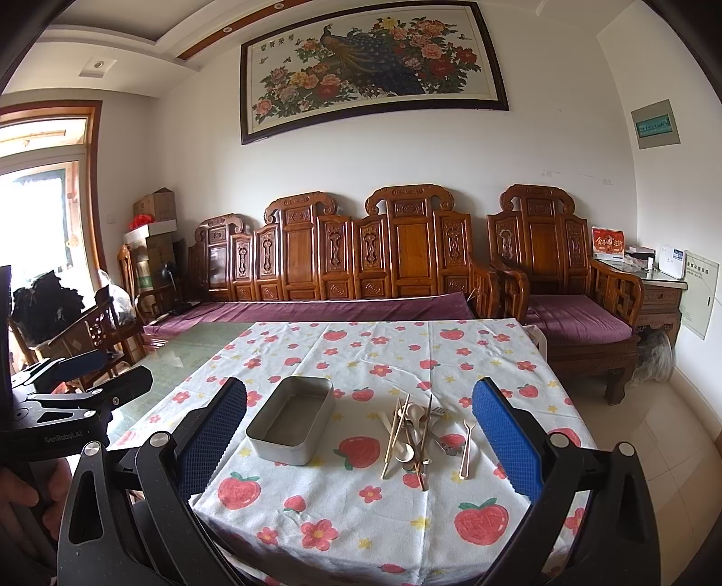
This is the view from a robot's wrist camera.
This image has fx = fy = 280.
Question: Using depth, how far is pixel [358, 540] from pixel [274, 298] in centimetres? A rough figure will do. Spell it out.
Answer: One hundred sixty-six centimetres

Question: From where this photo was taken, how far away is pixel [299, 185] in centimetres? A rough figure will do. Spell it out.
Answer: One hundred sixty-six centimetres

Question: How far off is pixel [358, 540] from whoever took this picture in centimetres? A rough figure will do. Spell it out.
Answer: Twenty-seven centimetres

